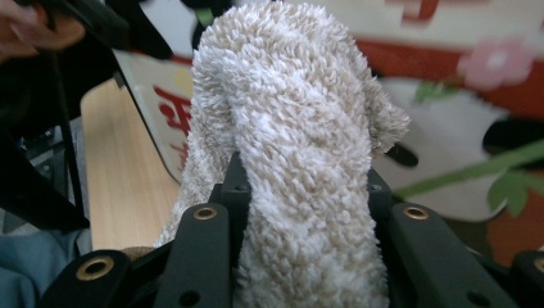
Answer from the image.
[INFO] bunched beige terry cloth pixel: (295, 146)
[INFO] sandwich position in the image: Not in this picture.
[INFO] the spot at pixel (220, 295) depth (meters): 0.048
